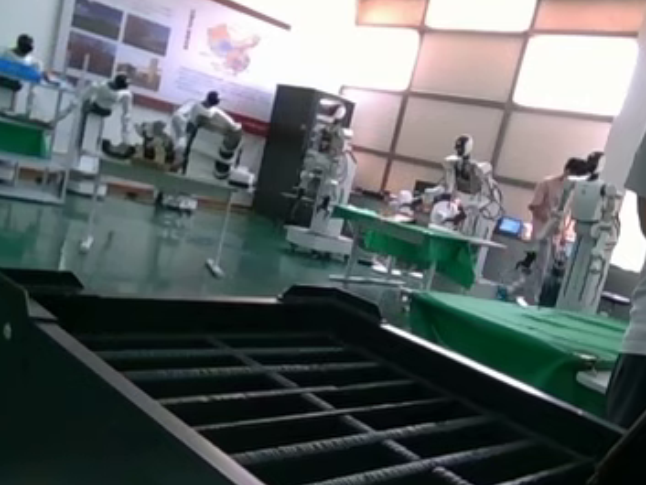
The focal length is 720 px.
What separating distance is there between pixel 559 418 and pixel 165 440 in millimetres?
303

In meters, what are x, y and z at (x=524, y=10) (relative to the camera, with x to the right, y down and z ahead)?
(2.129, -2.444, 7.664)

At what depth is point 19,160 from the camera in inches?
252.66

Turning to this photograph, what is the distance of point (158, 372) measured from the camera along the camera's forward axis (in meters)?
0.449

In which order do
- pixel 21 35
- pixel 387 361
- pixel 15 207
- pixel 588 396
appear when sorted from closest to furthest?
pixel 387 361, pixel 588 396, pixel 15 207, pixel 21 35

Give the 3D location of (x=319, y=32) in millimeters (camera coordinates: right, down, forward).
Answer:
(-35, -2519, 8854)

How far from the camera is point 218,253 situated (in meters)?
5.838

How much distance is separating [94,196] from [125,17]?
2059mm

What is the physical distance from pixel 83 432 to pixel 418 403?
9.65 inches

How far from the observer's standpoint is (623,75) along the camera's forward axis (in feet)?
23.188

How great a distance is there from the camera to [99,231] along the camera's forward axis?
5.743m

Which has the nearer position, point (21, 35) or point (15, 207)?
point (15, 207)

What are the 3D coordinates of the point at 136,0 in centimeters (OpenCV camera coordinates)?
(-192.3, -248.6, 768.9)

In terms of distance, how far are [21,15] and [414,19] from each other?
4.130 m

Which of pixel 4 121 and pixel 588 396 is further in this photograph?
pixel 4 121

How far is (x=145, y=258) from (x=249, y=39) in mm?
4127

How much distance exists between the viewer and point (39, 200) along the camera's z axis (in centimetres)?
645.4

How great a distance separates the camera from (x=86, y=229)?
5716 millimetres

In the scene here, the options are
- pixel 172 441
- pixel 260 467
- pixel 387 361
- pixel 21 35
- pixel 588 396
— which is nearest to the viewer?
pixel 172 441

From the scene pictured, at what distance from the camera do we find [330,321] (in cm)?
64.6

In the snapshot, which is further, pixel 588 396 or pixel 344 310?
pixel 588 396

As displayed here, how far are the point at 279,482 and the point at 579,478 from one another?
7.85 inches

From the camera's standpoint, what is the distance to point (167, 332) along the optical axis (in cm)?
53.7
